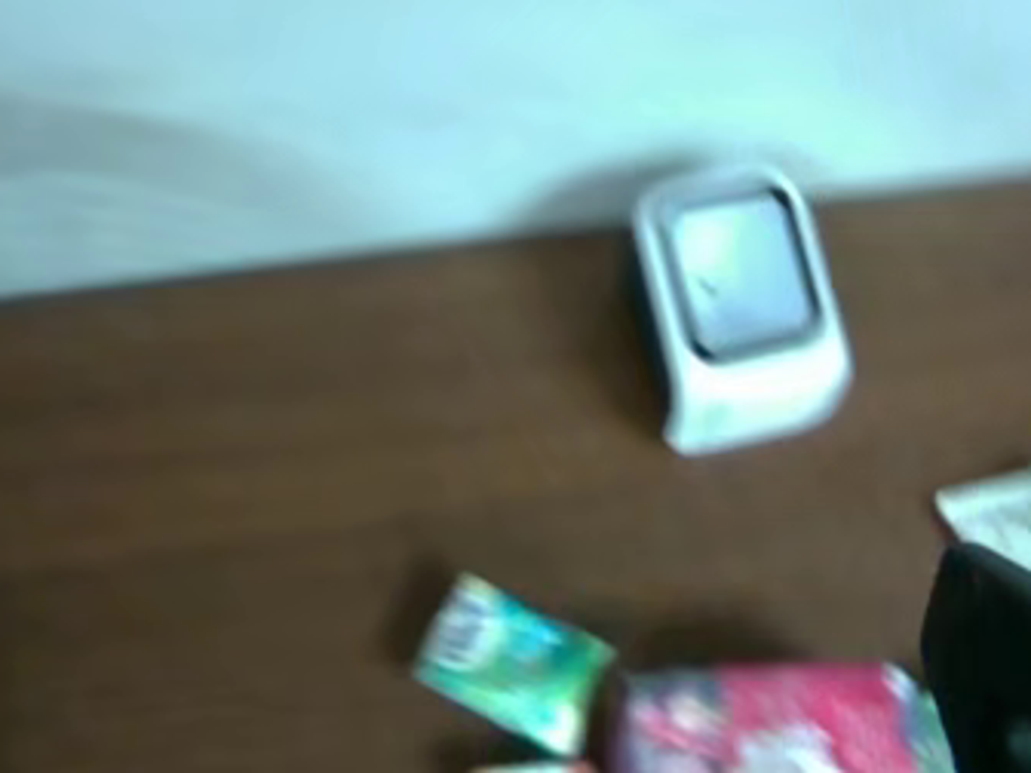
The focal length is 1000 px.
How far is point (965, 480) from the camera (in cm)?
52.6
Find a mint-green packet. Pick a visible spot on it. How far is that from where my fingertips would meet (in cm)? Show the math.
Where the fingertips would meet: at (432, 606), depth ~ 9.5 cm
Mint-green packet: at (517, 664), depth ~ 44.5 cm
Forward = object depth - fingertip depth = 44.5 - 9.5 = 35.0 cm
Right of the fingertips ~ 3.4 cm
Down from the fingertips ~ 15.0 cm
Straight-line distance = sqrt(forward**2 + right**2 + down**2) = sqrt(35.0**2 + 3.4**2 + 15.0**2) = 38.2 cm
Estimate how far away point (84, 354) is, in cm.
54.5
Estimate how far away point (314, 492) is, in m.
0.513
